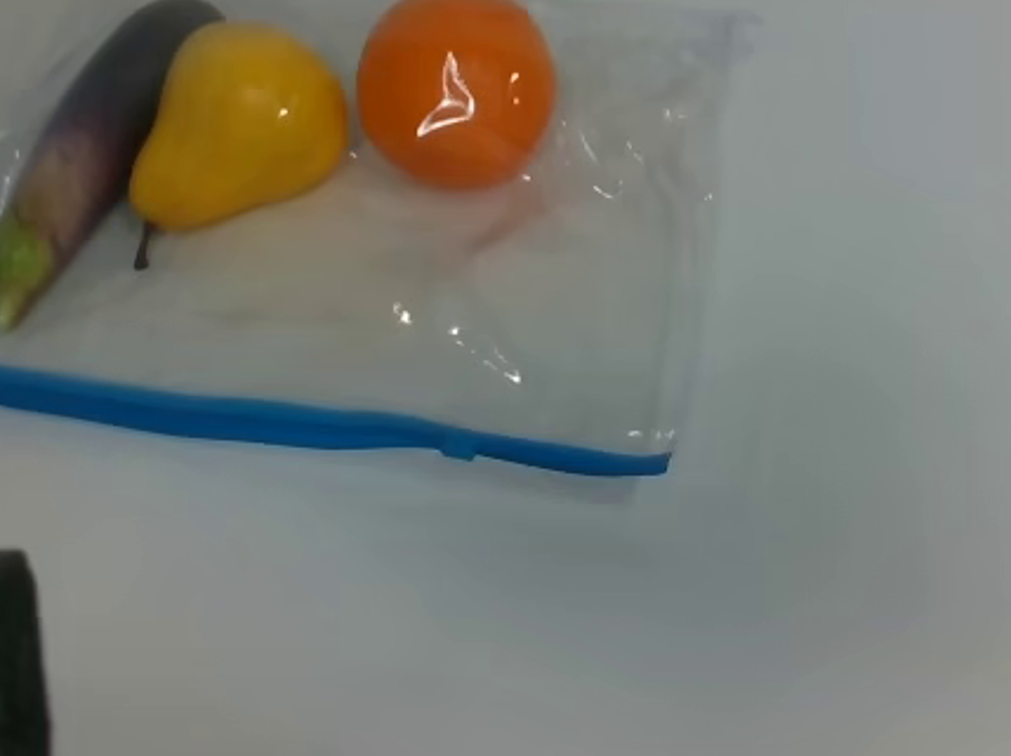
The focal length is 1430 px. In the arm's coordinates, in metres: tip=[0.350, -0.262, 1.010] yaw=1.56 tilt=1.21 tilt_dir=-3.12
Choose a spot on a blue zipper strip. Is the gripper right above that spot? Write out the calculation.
Blue zipper strip: at (173, 413)
Going straight down, the gripper lands: below the image
Error right in the image ≈ -0.125 m
Error up in the image ≈ 0.259 m
Image right, in the arm's axes = (cos(yaw), sin(yaw)) = (cos(1.56), sin(1.56)) = (0.011, 1.000)
Image up, in the arm's axes = (-sin(yaw), cos(yaw)) = (-1.000, 0.011)
Move = error right · image right + error up · image up = -0.125 · (0.011, 1.000) + 0.259 · (-1.000, 0.011) = (-0.260, -0.122) m
Goal = tip + move = (0.350, -0.262) + (-0.260, -0.122) = (0.090, -0.384) m
Length of the move = √((-0.260)² + (-0.122)²) = 0.287 m
Lined up (within 0.02 m)? 0.287 ≥ 0.02, so no
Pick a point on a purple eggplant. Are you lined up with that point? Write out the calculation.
Purple eggplant: at (74, 182)
Going straight down, the gripper lands: below the image
Error right in the image ≈ -0.164 m
Error up in the image ≈ 0.341 m
Image right, in the arm's axes = (cos(yaw), sin(yaw)) = (cos(1.56), sin(1.56)) = (0.011, 1.000)
Image up, in the arm's axes = (-sin(yaw), cos(yaw)) = (-1.000, 0.011)
Move = error right · image right + error up · image up = -0.164 · (0.011, 1.000) + 0.341 · (-1.000, 0.011) = (-0.343, -0.160) m
Goal = tip + move = (0.350, -0.262) + (-0.343, -0.160) = (0.007, -0.422) m
Length of the move = √((-0.343)² + (-0.160)²) = 0.378 m
Lined up (within 0.02 m)? 0.378 ≥ 0.02, so no
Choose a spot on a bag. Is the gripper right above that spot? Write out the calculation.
Bag: at (514, 323)
Going straight down, the gripper lands: below the image
Error right in the image ≈ -0.007 m
Error up in the image ≈ 0.292 m
Image right, in the arm's axes = (cos(yaw), sin(yaw)) = (cos(1.56), sin(1.56)) = (0.011, 1.000)
Image up, in the arm's axes = (-sin(yaw), cos(yaw)) = (-1.000, 0.011)
Move = error right · image right + error up · image up = -0.007 · (0.011, 1.000) + 0.292 · (-1.000, 0.011) = (-0.292, -0.004) m
Goal = tip + move = (0.350, -0.262) + (-0.292, -0.004) = (0.058, -0.266) m
Length of the move = √((-0.292)² + (-0.004)²) = 0.292 m
Lined up (within 0.02 m)? 0.292 ≥ 0.02, so no
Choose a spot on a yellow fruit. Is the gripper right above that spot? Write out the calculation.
Yellow fruit: at (250, 123)
Going straight down, the gripper lands: below the image
Error right in the image ≈ -0.099 m
Error up in the image ≈ 0.357 m
Image right, in the arm's axes = (cos(yaw), sin(yaw)) = (cos(1.56), sin(1.56)) = (0.011, 1.000)
Image up, in the arm's axes = (-sin(yaw), cos(yaw)) = (-1.000, 0.011)
Move = error right · image right + error up · image up = -0.099 · (0.011, 1.000) + 0.357 · (-1.000, 0.011) = (-0.358, -0.095) m
Goal = tip + move = (0.350, -0.262) + (-0.358, -0.095) = (-0.008, -0.357) m
Length of the move = √((-0.358)² + (-0.095)²) = 0.370 m
Lined up (within 0.02 m)? 0.370 ≥ 0.02, so no
